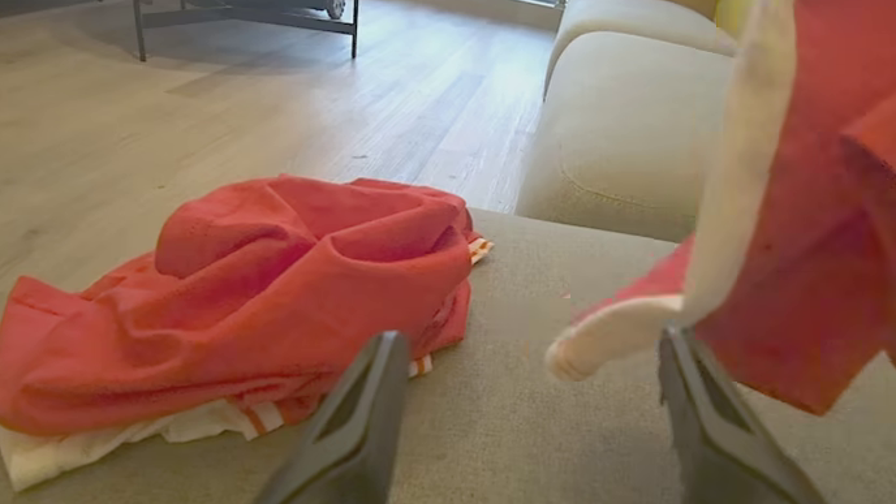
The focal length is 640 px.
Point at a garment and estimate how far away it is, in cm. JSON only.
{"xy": [294, 265], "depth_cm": 24.0}
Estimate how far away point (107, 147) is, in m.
1.326
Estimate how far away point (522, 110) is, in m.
2.162
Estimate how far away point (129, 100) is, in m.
1.560
